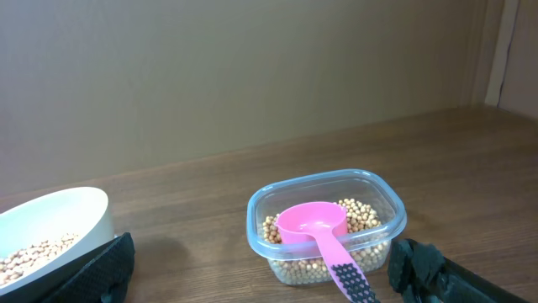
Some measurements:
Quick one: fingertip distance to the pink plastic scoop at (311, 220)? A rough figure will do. 23 centimeters
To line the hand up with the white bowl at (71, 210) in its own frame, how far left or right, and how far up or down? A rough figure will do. Left 27 centimeters and down 16 centimeters
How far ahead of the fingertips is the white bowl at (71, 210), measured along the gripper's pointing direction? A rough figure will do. 23 centimeters
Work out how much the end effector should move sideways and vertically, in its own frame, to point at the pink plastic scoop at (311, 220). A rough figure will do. Right 5 centimeters and down 13 centimeters
